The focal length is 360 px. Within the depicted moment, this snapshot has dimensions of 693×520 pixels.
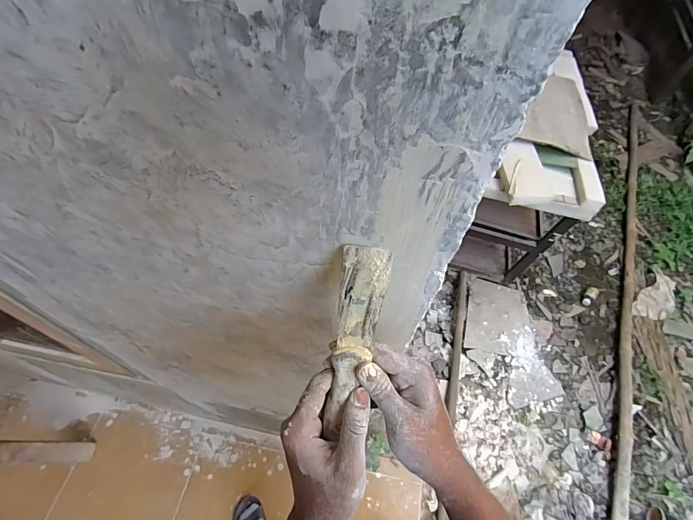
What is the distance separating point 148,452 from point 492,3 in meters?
1.507

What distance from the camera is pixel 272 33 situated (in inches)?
6.21

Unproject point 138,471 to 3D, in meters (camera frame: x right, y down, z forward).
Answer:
(-0.686, 0.697, 1.201)

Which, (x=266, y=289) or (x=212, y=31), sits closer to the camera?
(x=212, y=31)

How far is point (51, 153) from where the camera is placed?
0.252m

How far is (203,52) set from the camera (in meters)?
0.171

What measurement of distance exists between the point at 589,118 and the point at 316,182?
5.093 ft

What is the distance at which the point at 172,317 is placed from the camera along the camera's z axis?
49.3 centimetres

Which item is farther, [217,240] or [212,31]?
[217,240]

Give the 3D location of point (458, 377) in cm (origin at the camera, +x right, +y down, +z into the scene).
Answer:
(45.1, 47.3, 147.1)

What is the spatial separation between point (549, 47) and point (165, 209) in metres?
0.264

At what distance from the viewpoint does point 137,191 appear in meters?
0.269

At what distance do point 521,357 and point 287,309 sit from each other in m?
1.490

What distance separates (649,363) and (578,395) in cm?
34.5

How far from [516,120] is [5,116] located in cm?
30.0

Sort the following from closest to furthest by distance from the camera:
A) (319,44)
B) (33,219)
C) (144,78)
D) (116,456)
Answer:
(319,44), (144,78), (33,219), (116,456)

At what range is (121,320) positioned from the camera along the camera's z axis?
0.548 metres

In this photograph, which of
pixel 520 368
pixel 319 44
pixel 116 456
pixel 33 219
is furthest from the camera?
pixel 520 368

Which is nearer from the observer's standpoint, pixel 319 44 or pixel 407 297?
pixel 319 44

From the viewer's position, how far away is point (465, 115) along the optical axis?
169 millimetres

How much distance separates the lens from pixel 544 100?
1384 millimetres

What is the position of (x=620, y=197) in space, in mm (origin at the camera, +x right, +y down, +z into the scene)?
(1493, -342, 1981)

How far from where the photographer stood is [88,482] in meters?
1.169
